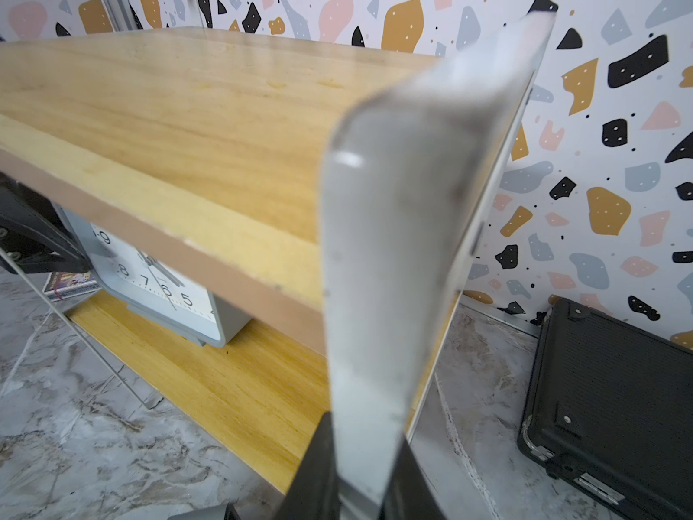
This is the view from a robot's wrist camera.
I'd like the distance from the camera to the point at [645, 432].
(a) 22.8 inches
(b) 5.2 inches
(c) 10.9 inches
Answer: (c) 10.9 inches
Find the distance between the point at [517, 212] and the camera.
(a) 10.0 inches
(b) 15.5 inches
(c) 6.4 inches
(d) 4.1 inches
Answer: (b) 15.5 inches
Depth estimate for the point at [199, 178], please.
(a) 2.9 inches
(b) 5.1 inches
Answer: (a) 2.9 inches
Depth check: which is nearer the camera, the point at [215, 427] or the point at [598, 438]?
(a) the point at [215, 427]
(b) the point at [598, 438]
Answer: (a) the point at [215, 427]
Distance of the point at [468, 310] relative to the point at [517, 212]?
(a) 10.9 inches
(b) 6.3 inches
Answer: (b) 6.3 inches
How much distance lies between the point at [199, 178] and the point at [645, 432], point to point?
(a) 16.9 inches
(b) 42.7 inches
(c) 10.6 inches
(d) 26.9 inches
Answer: (a) 16.9 inches
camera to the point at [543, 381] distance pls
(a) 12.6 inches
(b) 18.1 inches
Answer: (a) 12.6 inches
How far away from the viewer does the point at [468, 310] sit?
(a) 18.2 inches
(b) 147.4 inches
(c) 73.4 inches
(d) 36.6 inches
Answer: (a) 18.2 inches
